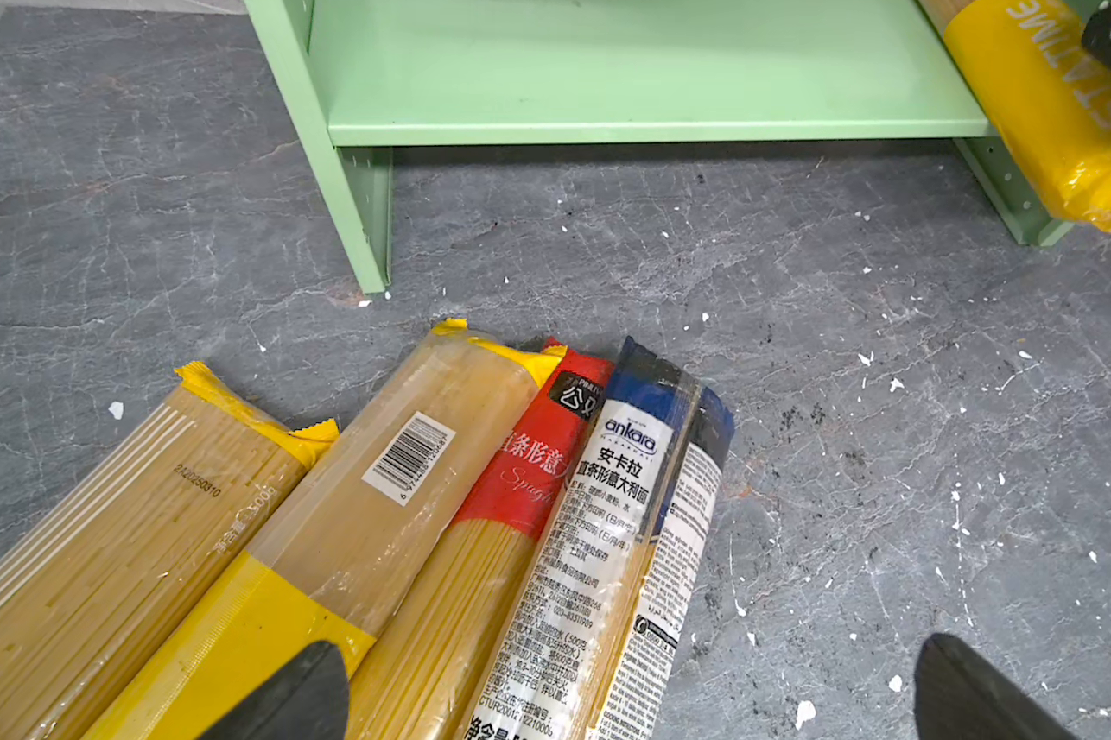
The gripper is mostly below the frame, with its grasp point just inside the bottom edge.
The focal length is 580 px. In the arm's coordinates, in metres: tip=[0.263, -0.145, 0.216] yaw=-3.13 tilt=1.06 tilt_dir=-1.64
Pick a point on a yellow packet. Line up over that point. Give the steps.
Yellow packet: at (1102, 154)
Where the gripper would land: (564, 731)
Gap right in the image ≈ 0.232 m
Gap up in the image ≈ 0.210 m
Image right, in the arm's axes = (cos(yaw), sin(yaw)) = (cos(-3.13), sin(-3.13)) = (-1.000, -0.012)
Image up, in the arm's axes = (-sin(yaw), cos(yaw)) = (0.012, -1.000)
Move = gap right × image right + gap up × image up = 0.232 × (-1.000, -0.012) + 0.210 × (0.012, -1.000) = (-0.229, -0.213) m
Target = tip + move = (0.263, -0.145) + (-0.229, -0.213) = (0.034, -0.358) m
Length of the move = √((-0.229)² + (-0.213)²) = 0.313 m
Already lined up (within 0.02 m)? 0.313 ≥ 0.02, so no
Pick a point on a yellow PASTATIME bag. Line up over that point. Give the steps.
Yellow PASTATIME bag: at (193, 485)
Where the gripper would land: (564, 731)
Gap right in the image ≈ -0.174 m
Gap up in the image ≈ 0.091 m
Image right, in the arm's axes = (cos(yaw), sin(yaw)) = (cos(-3.13), sin(-3.13)) = (-1.000, -0.012)
Image up, in the arm's axes = (-sin(yaw), cos(yaw)) = (0.012, -1.000)
Move = gap right × image right + gap up × image up = -0.174 × (-1.000, -0.012) + 0.091 × (0.012, -1.000) = (0.175, -0.089) m
Target = tip + move = (0.263, -0.145) + (0.175, -0.089) = (0.438, -0.234) m
Length of the move = √(0.175² + (-0.089)²) = 0.196 m
Already lined up (within 0.02 m)? 0.196 ≥ 0.02, so no
